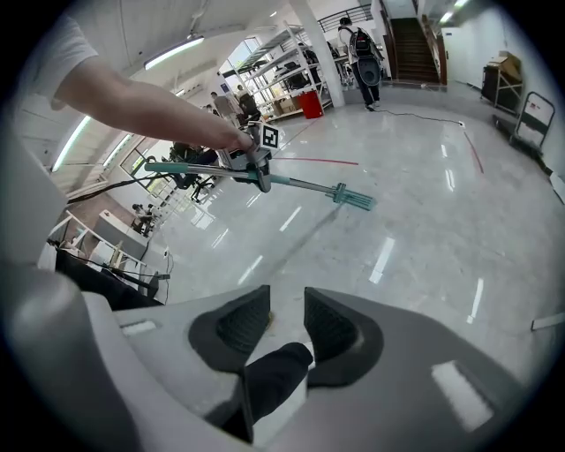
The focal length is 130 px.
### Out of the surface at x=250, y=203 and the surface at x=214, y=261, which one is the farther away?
surface at x=250, y=203

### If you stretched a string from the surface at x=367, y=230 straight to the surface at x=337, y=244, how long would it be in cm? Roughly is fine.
19

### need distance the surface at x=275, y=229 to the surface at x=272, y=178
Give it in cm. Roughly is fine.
58

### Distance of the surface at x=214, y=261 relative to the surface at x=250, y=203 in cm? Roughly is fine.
64

